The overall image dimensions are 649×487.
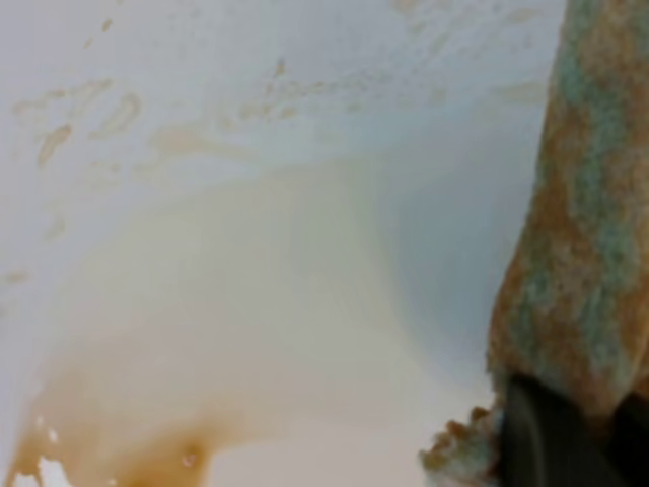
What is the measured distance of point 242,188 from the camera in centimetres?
20.2

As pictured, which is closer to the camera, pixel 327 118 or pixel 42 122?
pixel 327 118

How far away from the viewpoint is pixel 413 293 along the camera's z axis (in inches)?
6.82

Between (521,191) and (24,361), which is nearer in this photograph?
(521,191)

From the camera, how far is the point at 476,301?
0.17 metres

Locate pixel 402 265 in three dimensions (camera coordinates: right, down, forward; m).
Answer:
(0.025, 0.001, 0.176)

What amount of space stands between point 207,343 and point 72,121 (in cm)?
10.8

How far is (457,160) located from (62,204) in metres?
0.14

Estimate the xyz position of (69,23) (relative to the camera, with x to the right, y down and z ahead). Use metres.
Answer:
(-0.099, -0.097, 0.253)

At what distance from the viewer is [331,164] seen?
19.2 centimetres

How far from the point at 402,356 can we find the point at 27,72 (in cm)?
19.5

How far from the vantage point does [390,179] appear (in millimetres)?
184

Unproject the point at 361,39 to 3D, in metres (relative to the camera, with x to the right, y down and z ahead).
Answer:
(0.016, -0.072, 0.200)

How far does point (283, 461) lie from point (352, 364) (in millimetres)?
33

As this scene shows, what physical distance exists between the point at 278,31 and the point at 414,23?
0.156 ft

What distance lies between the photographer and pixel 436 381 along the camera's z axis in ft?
0.54

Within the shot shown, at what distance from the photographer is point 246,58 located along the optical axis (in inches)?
8.46

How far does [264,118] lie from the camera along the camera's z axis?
0.675ft

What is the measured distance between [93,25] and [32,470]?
0.17 metres

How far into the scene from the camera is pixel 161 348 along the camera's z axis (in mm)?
199

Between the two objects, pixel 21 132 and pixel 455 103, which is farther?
pixel 21 132
